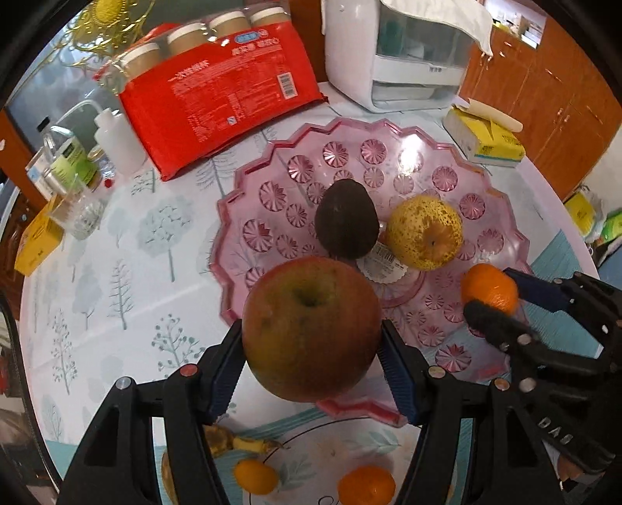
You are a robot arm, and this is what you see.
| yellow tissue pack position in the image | [484, 141] |
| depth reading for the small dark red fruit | Not in view. |
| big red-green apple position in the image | [311, 328] |
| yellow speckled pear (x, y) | [425, 232] |
